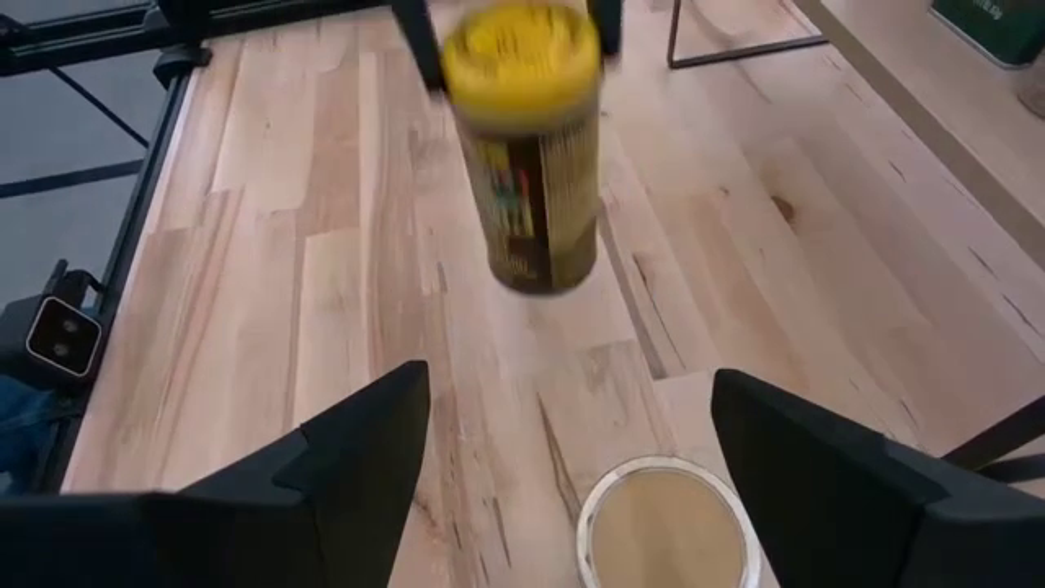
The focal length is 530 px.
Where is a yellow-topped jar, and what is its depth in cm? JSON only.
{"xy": [520, 49], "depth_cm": 14.1}
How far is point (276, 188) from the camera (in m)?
0.450
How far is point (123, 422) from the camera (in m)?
0.338
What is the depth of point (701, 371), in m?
0.322
